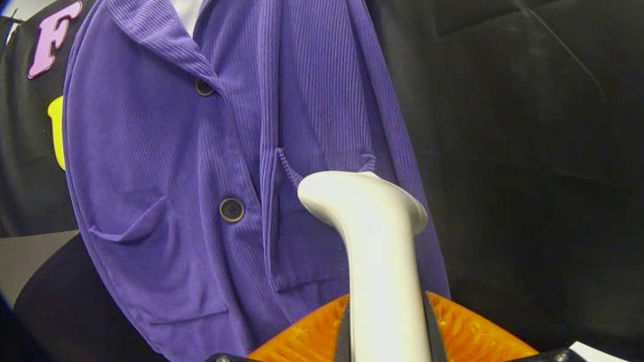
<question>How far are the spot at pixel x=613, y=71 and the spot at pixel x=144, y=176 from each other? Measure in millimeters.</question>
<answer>645 millimeters</answer>
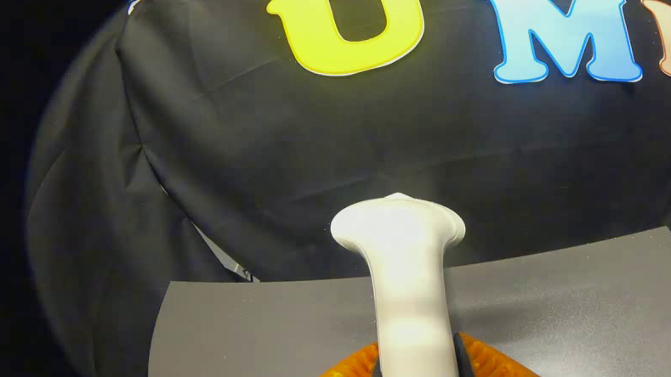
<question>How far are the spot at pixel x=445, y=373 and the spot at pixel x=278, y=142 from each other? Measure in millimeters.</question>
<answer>608 millimeters</answer>
